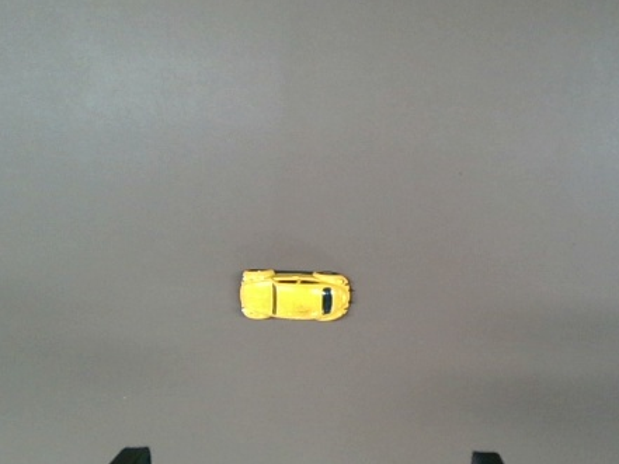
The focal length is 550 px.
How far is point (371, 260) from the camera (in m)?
0.533
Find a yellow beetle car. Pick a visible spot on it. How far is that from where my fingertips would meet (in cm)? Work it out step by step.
Where the fingertips would meet: pixel (315, 463), depth ≈ 16.4 cm
Yellow beetle car: pixel (287, 295), depth ≈ 51.4 cm
Ahead = object depth − fingertip depth = 51.4 − 16.4 = 35.0 cm
Right of the fingertips ≈ -5.0 cm
Down from the fingertips ≈ -3.2 cm
Straight-line distance = √(ahead² + right² + down²) = √(35.0² + (-5.0)² + (-3.2)²) = 35.5 cm
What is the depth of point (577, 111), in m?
0.498
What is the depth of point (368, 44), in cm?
49.6
